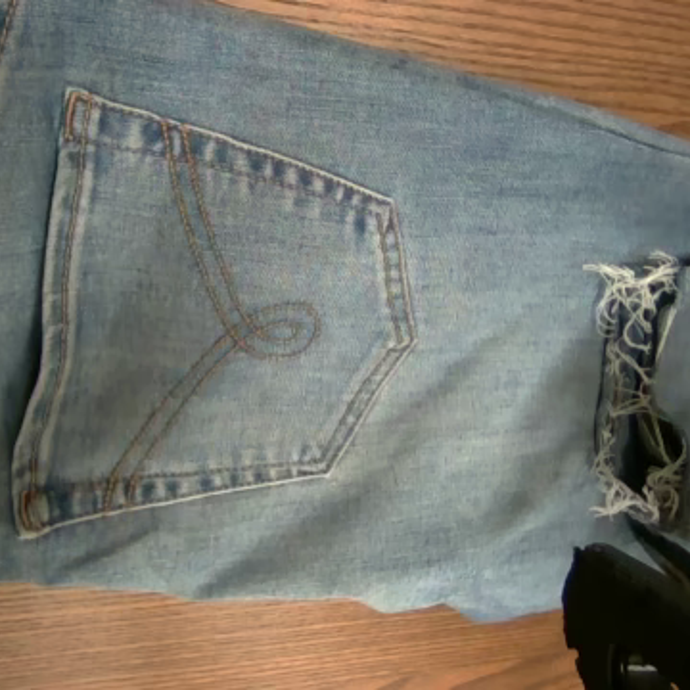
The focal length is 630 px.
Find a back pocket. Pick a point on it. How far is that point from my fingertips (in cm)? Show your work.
Where the fingertips would meet: pixel (271, 566), depth ≈ 9.5 cm
Back pocket: pixel (209, 326), depth ≈ 22.8 cm
Forward = object depth - fingertip depth = 22.8 - 9.5 = 13.3 cm
Right of the fingertips ≈ -2.4 cm
Down from the fingertips ≈ -4.1 cm
Straight-line distance = √(forward² + right² + down²) = √(13.3² + (-2.4)² + (-4.1)²) = 14.1 cm
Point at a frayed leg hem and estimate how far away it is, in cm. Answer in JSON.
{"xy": [631, 391], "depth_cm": 29.3}
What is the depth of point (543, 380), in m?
0.287
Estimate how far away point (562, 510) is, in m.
0.286
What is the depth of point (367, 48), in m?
0.227
